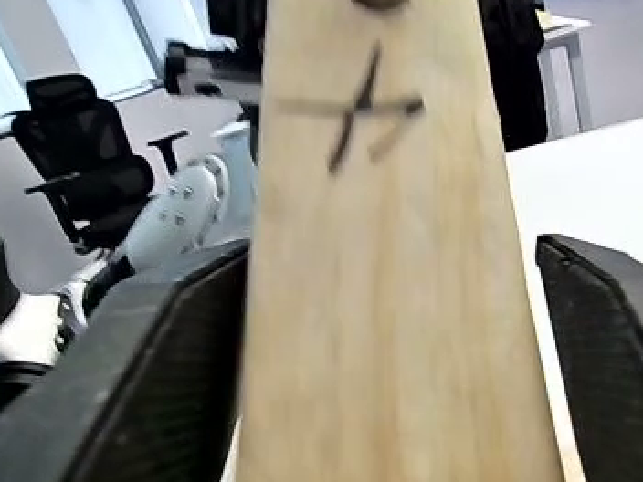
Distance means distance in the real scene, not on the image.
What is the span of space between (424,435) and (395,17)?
6.9cm

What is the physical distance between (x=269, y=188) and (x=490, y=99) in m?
0.040

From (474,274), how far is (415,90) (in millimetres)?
33

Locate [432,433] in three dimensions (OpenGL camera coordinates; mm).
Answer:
(14, -25, -72)

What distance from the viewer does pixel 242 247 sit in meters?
0.095

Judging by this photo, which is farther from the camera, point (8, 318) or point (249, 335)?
point (8, 318)

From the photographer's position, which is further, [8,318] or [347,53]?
[8,318]

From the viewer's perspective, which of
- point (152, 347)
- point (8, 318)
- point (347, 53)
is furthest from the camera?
point (8, 318)

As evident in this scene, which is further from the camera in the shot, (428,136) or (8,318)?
(8,318)

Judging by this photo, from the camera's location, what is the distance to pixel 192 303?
78 millimetres

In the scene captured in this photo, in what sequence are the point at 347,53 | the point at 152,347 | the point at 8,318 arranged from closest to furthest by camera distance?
1. the point at 152,347
2. the point at 347,53
3. the point at 8,318

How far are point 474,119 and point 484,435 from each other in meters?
0.048

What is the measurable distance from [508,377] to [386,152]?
0.127 feet

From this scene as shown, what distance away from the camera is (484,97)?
0.090 m

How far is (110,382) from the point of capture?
6.3cm

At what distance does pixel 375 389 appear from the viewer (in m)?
0.075

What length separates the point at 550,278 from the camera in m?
0.097

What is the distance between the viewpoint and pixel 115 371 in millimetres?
65

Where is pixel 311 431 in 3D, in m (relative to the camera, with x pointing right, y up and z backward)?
(-0.001, -0.025, -0.074)

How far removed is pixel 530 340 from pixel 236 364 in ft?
0.147

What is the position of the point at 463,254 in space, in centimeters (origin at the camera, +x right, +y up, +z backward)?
(2.1, -0.2, -8.1)

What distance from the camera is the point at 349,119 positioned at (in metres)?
0.092

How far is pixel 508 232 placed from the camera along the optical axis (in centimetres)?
8.1
